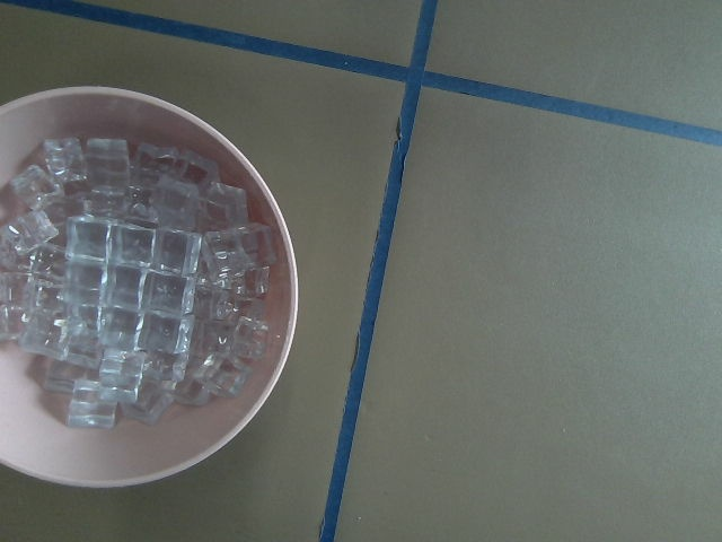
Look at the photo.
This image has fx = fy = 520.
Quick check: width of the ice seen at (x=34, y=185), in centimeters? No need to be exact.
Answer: 2cm
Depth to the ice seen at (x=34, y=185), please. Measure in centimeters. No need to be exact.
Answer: 30cm
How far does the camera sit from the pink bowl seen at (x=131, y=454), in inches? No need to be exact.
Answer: 11in
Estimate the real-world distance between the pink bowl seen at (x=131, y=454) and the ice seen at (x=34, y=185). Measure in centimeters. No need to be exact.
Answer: 16cm
